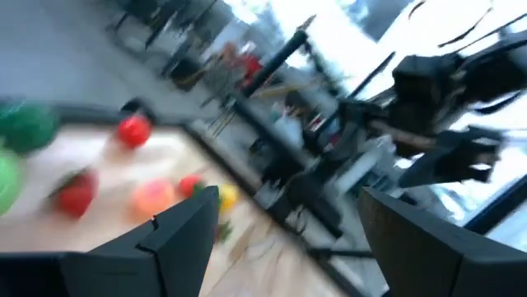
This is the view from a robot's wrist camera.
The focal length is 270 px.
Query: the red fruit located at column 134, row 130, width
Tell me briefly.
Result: Best guess: 0.057 meters.
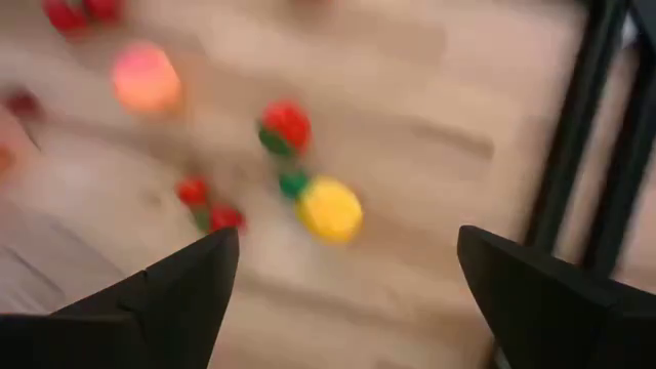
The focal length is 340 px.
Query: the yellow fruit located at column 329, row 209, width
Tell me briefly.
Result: Best guess: 0.053 meters.
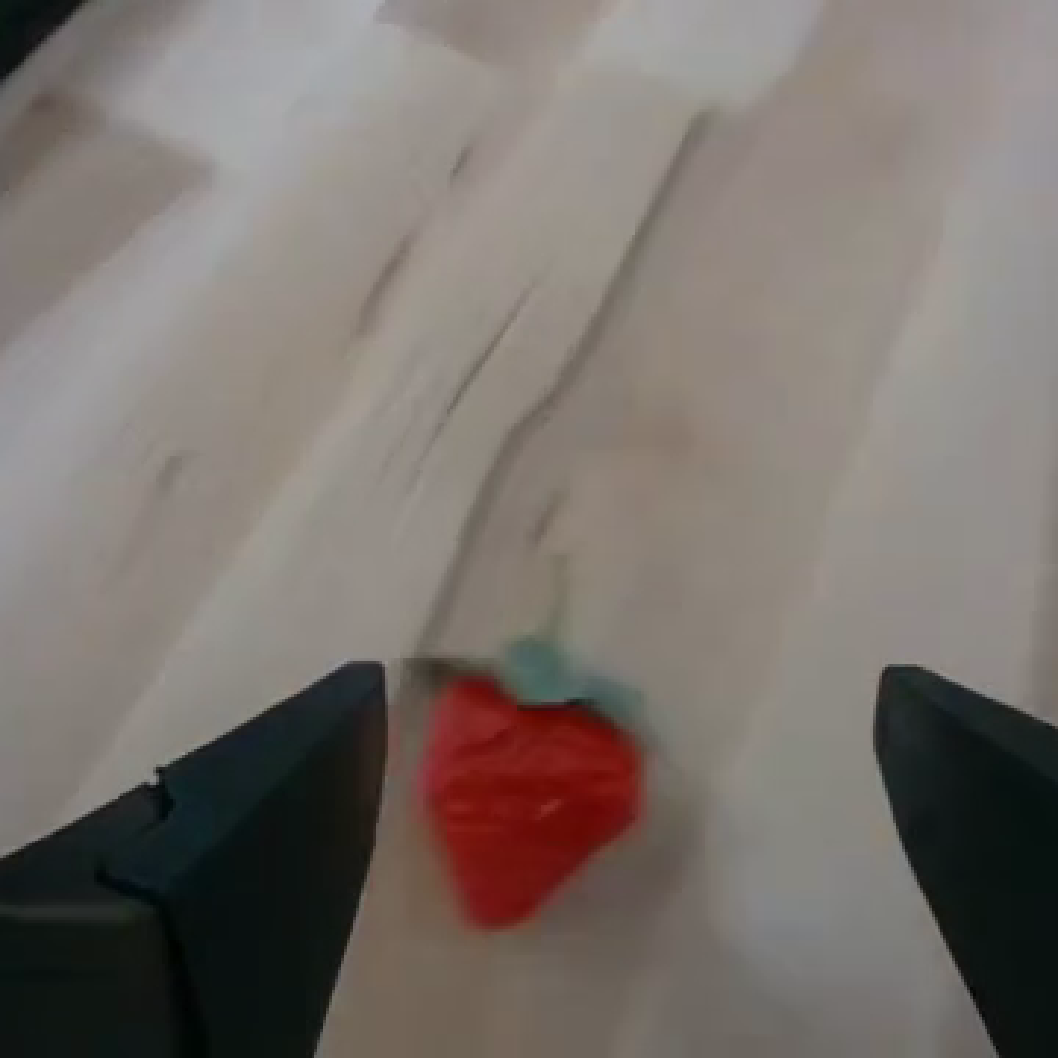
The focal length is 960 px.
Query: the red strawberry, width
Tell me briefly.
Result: Best guess: 0.029 meters.
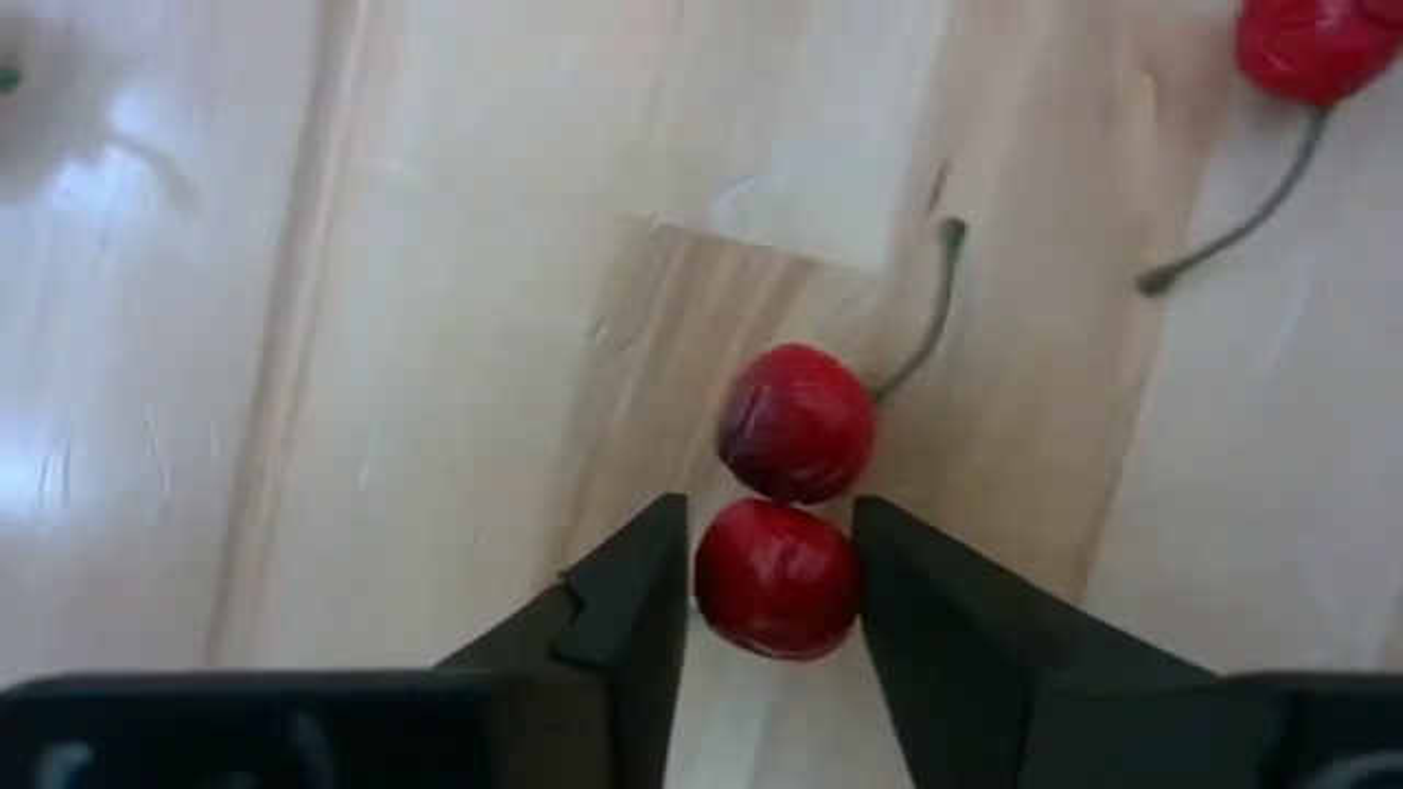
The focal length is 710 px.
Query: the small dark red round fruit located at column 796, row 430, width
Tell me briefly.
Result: Best guess: 0.021 meters.
